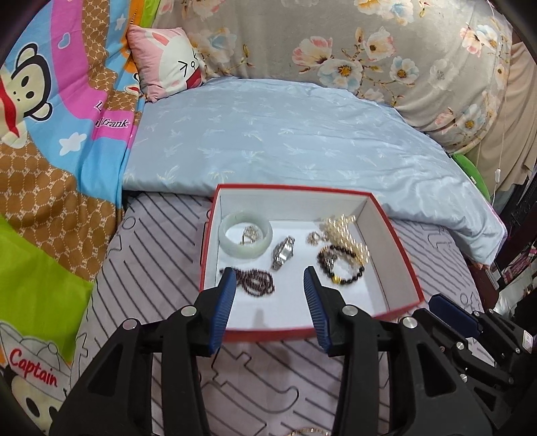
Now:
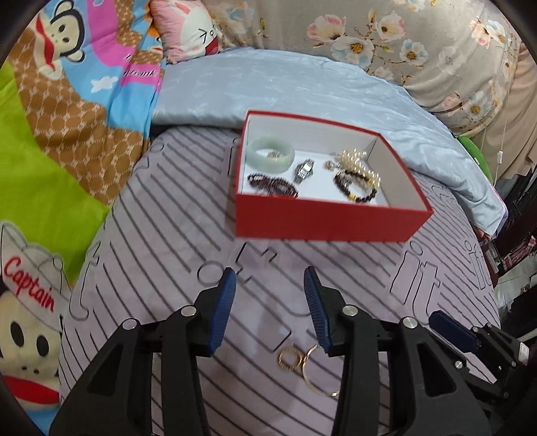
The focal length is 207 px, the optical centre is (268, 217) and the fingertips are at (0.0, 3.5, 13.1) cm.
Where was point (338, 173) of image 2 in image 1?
[322, 250]
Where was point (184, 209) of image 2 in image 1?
[157, 309]
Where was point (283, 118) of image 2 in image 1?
[258, 190]
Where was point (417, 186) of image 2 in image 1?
[409, 265]
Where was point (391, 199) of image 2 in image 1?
[380, 273]
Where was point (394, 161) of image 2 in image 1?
[386, 230]
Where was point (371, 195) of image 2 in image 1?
[358, 274]
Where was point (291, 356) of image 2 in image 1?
out of view
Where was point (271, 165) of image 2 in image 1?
[244, 253]
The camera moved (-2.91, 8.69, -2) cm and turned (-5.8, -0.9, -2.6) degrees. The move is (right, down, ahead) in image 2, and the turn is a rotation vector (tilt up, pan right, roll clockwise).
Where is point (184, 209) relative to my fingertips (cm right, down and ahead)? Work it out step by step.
Match in image 1: (157, 309)
Lens distortion: too large to triangulate
Estimated depth ≈ 22.5 cm
Right of the camera ≈ -9.7 cm
Down from the camera ≈ -1.0 cm
From the fingertips = (right, down, depth) - fingertips = (-9.7, -1.0, 22.5) - (0.0, 3.5, 13.1) = (-9.7, -4.5, 9.4) cm
Between the fingers? no
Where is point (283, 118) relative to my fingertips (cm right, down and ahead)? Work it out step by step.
Match in image 1: (258, 190)
Lens distortion: too large to triangulate
Estimated depth ≈ 29.0 cm
Right of the camera ≈ 2.3 cm
Down from the camera ≈ -15.2 cm
From the fingertips = (right, down, depth) - fingertips = (2.3, -15.2, 29.0) - (0.0, 3.5, 13.1) = (2.3, -18.7, 15.9) cm
Between the fingers? no
